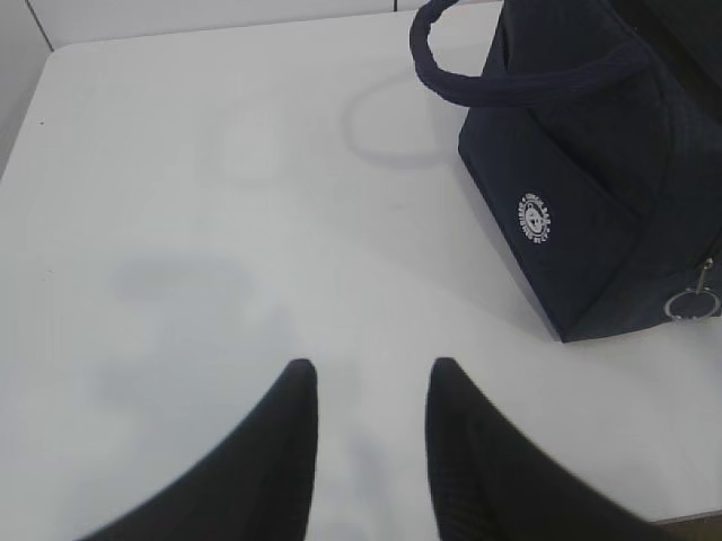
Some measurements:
depth check: the lunch bag @ [598, 202] beyond the surface at [412, 310]? (Y/N)
Answer: N.
depth check: the surface at [195, 309] beyond the surface at [200, 431]? (Y/N)
Answer: Y.
depth check: the surface at [377, 51] beyond the surface at [519, 63]? (Y/N)
Answer: Y.
Give me the depth of the surface at [331, 405]. Answer in centimeters. Just the number.
Answer: 38.6
At what distance from the camera does the surface at [403, 380] appear? Answer in centimeters. Just the number.
Answer: 39.3
Next, the distance between the surface at [331, 405] and the surface at [195, 309]. Answer in centimeters. Just the number.
Answer: 13.7
